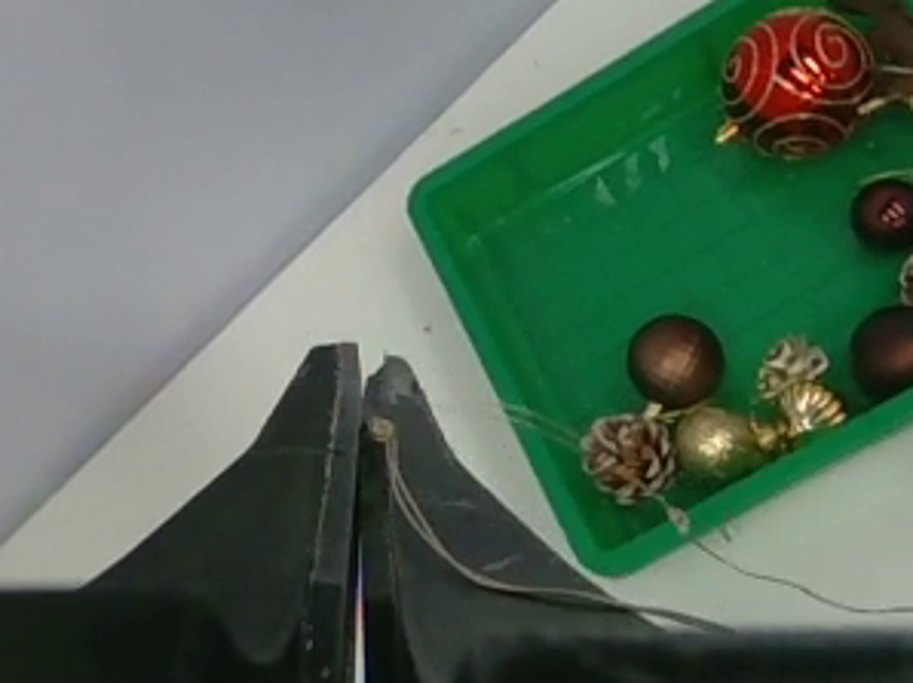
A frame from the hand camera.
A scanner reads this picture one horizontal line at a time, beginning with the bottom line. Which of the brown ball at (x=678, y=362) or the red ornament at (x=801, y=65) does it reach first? The brown ball
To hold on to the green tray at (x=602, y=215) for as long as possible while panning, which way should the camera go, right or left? Right
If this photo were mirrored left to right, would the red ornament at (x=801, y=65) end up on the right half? No
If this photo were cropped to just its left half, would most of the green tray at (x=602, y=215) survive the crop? No
